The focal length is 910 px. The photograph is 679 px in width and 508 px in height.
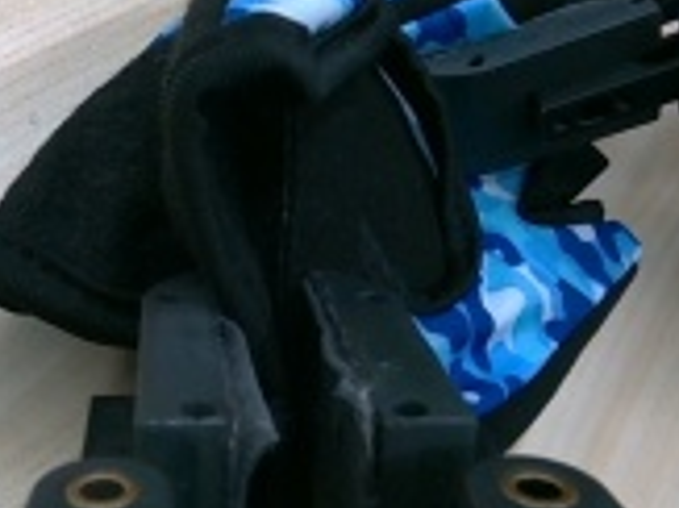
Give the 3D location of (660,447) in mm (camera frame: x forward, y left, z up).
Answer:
(180, -59, -36)

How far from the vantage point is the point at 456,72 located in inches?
5.49

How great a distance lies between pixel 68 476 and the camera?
0.218 feet

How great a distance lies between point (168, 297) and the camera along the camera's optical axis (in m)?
0.097

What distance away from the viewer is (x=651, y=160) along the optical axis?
0.757 ft

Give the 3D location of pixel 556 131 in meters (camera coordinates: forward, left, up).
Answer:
(0.154, -0.034, 0.020)

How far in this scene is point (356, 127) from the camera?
0.389 feet

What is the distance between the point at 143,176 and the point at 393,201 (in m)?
0.037

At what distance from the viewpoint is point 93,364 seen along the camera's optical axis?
0.416 ft

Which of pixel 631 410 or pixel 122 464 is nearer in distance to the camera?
pixel 122 464

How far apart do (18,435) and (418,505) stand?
6.4 cm

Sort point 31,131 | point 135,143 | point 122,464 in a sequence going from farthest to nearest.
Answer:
point 31,131 → point 135,143 → point 122,464

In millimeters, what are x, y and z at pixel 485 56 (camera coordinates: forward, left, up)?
(144, -21, 30)

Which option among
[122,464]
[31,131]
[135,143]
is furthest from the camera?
[31,131]

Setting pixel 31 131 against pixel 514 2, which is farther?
pixel 514 2

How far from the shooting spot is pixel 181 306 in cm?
9.5

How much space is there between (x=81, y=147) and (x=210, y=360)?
3.3cm

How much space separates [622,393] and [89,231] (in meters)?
0.120

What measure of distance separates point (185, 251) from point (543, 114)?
6.7 centimetres

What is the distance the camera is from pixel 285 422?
3.74 inches

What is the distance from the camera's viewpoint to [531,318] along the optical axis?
14.2cm

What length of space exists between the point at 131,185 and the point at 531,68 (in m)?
0.068
